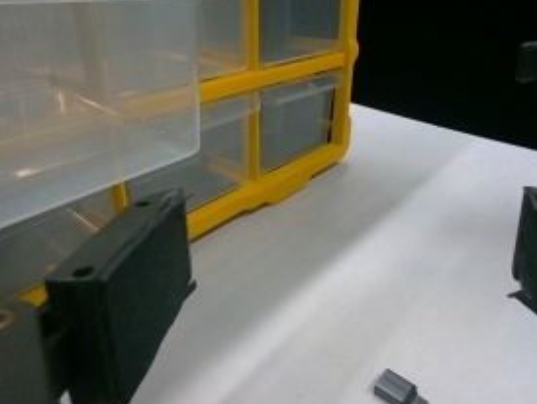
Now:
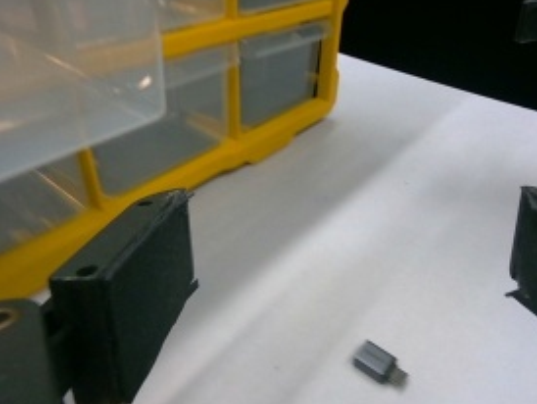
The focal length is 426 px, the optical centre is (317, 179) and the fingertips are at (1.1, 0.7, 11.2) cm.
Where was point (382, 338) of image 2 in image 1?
[401, 367]
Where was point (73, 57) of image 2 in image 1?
[117, 104]
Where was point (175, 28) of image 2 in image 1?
[203, 79]
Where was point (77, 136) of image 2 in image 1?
[115, 173]
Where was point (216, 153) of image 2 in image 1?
[237, 194]
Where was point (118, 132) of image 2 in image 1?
[154, 168]
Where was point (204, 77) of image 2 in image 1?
[228, 123]
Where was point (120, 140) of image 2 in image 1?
[152, 181]
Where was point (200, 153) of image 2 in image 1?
[222, 194]
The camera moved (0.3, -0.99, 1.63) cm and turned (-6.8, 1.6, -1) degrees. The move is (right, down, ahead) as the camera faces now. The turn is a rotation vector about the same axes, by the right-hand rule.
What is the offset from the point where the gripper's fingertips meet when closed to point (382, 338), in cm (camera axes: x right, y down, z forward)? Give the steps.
In image 1: (401, 367)
Lens distortion: small
With the camera's turn undone = (401, 367) rotated by (6.8, -1.6, 1) degrees = (383, 310)
Disparity in y = 310 − 338 = -28 px
Pixels from centre = 310 − 179 = 131 px
Depth = (focal length × move down − pixels from centre × move ahead) ÷ disparity = (426 × (-0.99) − 131 × 1.63) ÷ (-28) = (-421.74 − 213.53) ÷ (-28) = -635.27 ÷ (-28) = 22.7 cm
Right of the camera = (x − centre x) × depth ÷ focal length = (382 − 317) × 22.7 ÷ 426 = 3.5 cm
Down from the camera = (y − centre y) × depth ÷ focal length = (338 − 179) × 22.7 ÷ 426 = 8.5 cm
Offset = (right, down, depth) − fingertips = (3.5, 8.5, 22.7) − (1.1, 0.7, 11.2) = (2.4, 7.8, 11.5) cm
If I closed now, would that point be between the fingertips? no
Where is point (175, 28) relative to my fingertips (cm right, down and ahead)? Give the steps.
In image 1: (203, 79)
Lens distortion: small
With the camera's turn undone = (203, 79) rotated by (6.8, -1.6, 1) degrees = (188, 21)
Disparity in x = 188 − 175 = 13 px
Pixels from centre = 188 − 317 = -129 px
Depth = (focal length × move right − pixels from centre × move ahead) ÷ disparity = (426 × 0.3 − (-129) × 1.63) ÷ 13 = (127.8 − (-210.27)) ÷ 13 = 338.07 ÷ 13 = 26.0 cm
Right of the camera = (x − centre x) × depth ÷ focal length = (175 − 317) × 26.0 ÷ 426 = -8.7 cm
Down from the camera = (y − centre y) × depth ÷ focal length = (28 − 179) × 26.0 ÷ 426 = -9.2 cm
Offset = (right, down, depth) − fingertips = (-8.7, -9.2, 26.0) − (1.1, 0.7, 11.2) = (-9.8, -9.9, 14.8) cm
If I closed now, would that point be between the fingertips? no
